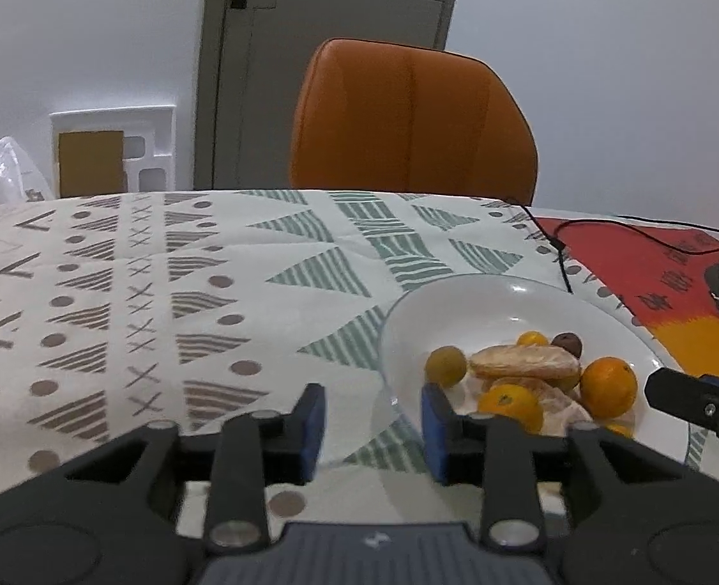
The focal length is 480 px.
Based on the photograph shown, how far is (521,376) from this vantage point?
0.274 metres

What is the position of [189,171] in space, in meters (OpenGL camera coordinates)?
(-0.609, 0.430, -1.590)

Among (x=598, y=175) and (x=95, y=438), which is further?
(x=598, y=175)

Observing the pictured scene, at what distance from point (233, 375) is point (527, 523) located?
0.233 m

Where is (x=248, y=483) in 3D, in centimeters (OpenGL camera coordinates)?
(-1.9, -3.2, -7.4)

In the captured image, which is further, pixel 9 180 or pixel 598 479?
pixel 9 180

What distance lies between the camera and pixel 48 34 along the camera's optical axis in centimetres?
114.6

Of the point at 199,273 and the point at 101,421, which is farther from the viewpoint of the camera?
the point at 199,273

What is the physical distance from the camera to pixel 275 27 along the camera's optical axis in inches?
55.17

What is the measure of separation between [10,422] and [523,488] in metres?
0.260

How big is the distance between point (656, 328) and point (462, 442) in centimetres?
40.7

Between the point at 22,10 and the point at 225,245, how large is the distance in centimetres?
149.5

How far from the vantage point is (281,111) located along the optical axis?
5.172 feet

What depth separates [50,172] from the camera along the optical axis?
1391 mm

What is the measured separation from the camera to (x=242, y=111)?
5.038 ft

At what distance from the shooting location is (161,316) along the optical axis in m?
0.302

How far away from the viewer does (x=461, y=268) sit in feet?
1.372

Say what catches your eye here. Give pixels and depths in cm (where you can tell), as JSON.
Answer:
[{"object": "black cable", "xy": [555, 243]}, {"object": "orange chair", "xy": [412, 117], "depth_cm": 78.5}, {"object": "white plate", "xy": [444, 296], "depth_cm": 32.1}, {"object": "yellow-green fruit", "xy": [446, 365], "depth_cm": 28.0}, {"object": "dark brown fruit", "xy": [569, 344]}]
